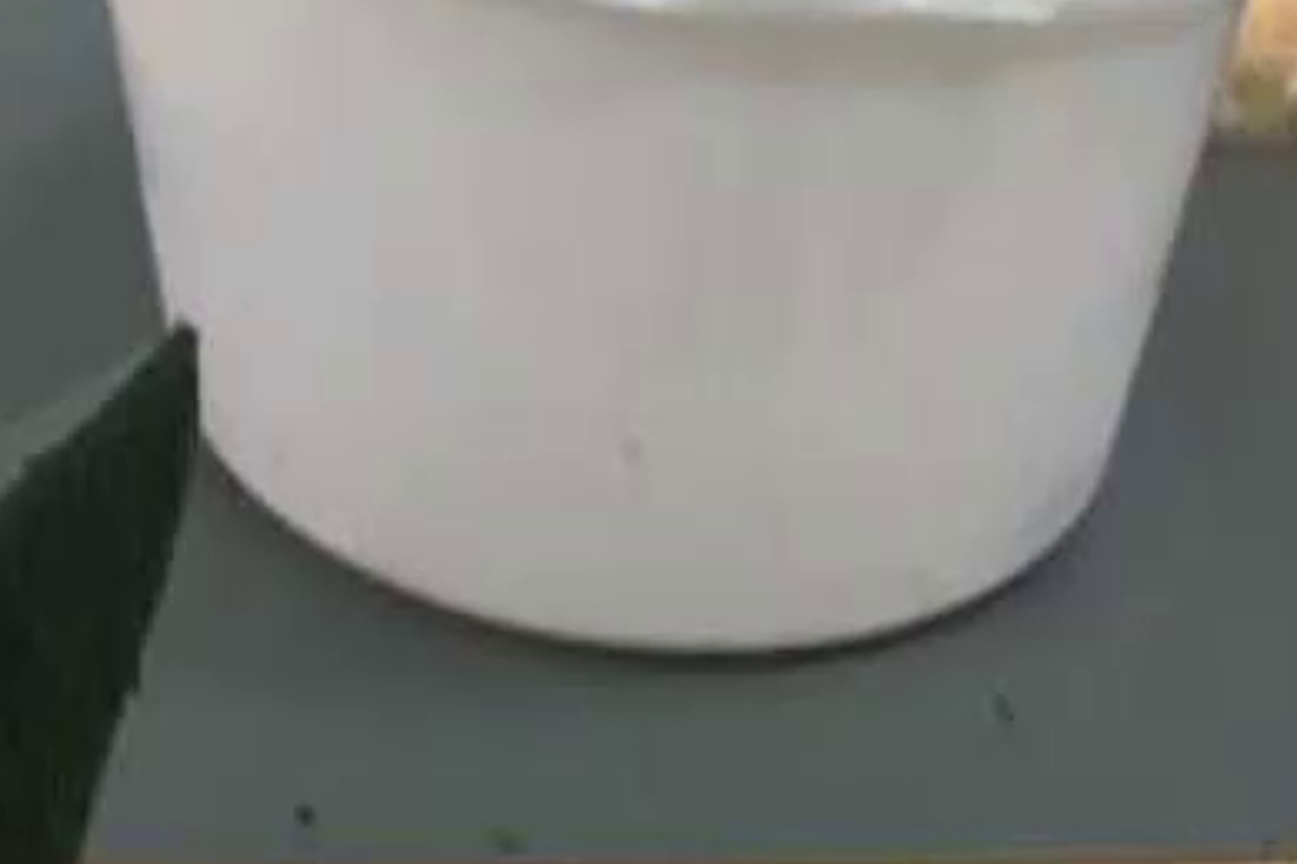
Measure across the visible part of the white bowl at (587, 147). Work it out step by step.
Actual span ~ 17.4 cm
Edges: (127, 85), (1178, 227)
Span in the image = sqrt((1178 - 127)**2 + (227 - 85)**2) = 1061 px
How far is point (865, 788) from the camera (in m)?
0.250
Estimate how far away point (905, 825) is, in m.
0.245
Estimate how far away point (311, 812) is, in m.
0.237
